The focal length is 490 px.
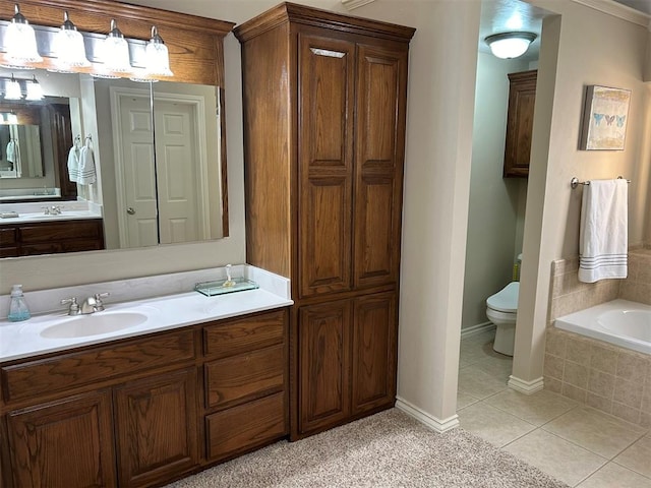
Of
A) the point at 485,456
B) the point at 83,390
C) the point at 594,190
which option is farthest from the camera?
the point at 594,190

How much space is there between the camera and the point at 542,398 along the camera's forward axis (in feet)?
10.2

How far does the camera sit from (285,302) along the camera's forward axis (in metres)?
2.41

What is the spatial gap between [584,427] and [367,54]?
236cm

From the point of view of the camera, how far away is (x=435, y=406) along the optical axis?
271 cm

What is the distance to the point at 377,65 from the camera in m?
2.52

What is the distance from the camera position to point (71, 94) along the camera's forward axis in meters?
2.19

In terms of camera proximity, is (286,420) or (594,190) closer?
(286,420)

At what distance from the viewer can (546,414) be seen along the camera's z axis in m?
2.90

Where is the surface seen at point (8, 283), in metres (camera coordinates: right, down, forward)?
(-1.38, 0.17, 2.15)

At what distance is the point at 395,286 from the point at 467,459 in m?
0.95

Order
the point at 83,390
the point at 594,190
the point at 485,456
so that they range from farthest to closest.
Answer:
the point at 594,190 > the point at 485,456 > the point at 83,390

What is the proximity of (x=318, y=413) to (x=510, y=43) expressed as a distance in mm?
2615

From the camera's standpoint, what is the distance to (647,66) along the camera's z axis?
3.44m

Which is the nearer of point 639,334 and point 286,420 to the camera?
point 286,420

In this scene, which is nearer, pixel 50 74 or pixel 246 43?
pixel 50 74

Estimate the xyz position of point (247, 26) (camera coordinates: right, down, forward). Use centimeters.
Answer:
(-39, -108, 244)

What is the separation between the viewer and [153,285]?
2.49 m

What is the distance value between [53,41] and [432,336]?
7.52 ft

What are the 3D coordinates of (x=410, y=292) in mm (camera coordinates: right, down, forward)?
(481, 274, 2789)

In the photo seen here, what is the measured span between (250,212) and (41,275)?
1.05 metres

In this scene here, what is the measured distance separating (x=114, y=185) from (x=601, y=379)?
292 cm

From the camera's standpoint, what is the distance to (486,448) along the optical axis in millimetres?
2520
